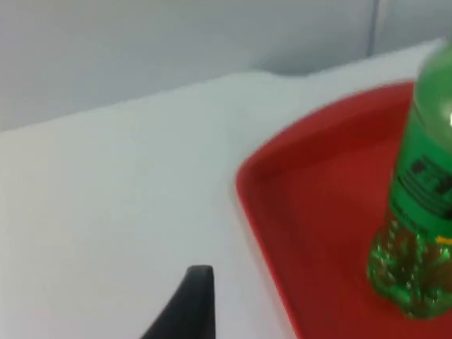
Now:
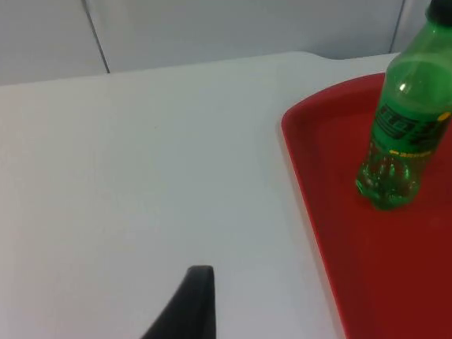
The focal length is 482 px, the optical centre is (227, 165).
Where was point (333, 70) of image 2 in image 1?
[301, 91]
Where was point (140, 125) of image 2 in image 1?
[16, 212]
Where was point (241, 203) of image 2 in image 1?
hidden
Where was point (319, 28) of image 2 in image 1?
[273, 34]
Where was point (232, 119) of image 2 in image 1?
[160, 184]
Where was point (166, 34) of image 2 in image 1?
[45, 67]
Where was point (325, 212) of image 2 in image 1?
[325, 333]
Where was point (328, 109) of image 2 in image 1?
[303, 151]
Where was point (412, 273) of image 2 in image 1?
out of view
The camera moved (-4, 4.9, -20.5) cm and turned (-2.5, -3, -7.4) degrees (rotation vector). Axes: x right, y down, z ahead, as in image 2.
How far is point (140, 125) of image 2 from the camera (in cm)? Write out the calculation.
Same point in image 1: (16, 212)
Lens distortion: small
Without the rotation = (16, 212) rotated by (2.5, 3, 7.4) degrees = (43, 165)
Disparity in x = 43 - 140 = -97 px
Pixels from centre = 43 - 227 = -184 px
Depth = (focal length * move right - pixels from centre * move ahead) / disparity = (482 * (-4) - (-184) * (-20.5)) / (-97) = (-1928 - 3772) / (-97) = -5700 / (-97) = 58.8 cm
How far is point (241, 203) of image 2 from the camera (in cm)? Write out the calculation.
Same point in image 1: hidden, so can't triangulate
Estimated depth: about 52.0 cm
